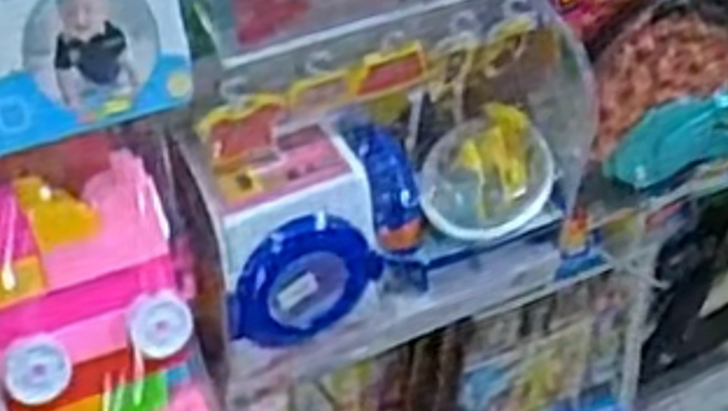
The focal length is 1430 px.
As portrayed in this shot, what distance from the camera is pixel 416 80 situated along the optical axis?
758 millimetres

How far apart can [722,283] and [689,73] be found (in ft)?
3.013

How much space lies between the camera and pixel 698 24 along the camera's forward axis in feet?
3.209

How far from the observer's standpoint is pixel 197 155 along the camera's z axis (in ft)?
2.268

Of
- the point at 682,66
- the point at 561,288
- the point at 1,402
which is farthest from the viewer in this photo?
the point at 561,288

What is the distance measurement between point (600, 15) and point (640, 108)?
8.4cm

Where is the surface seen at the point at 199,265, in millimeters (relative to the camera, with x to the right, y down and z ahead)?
(-79, 29, 708)

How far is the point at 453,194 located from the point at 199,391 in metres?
0.189

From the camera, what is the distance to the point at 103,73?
2.177 ft

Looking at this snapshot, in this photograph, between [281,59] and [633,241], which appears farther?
[633,241]

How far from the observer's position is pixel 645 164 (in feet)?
3.334

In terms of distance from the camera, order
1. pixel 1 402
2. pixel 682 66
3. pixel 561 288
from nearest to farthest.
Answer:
pixel 1 402 < pixel 682 66 < pixel 561 288

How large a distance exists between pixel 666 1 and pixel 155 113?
0.420 m

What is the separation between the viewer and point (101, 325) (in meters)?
0.667

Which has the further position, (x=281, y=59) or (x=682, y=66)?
(x=682, y=66)

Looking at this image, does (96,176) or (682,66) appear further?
(682,66)

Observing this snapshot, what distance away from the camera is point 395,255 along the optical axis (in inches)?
31.17

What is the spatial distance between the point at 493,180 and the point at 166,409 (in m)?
0.215

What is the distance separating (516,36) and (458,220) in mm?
113

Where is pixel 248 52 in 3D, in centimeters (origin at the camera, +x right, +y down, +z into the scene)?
(-5.6, -7.4, 69.9)

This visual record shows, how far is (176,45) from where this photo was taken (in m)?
0.679

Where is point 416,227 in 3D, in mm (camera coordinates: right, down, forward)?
(29, 12, 787)

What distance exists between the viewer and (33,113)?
2.128 feet
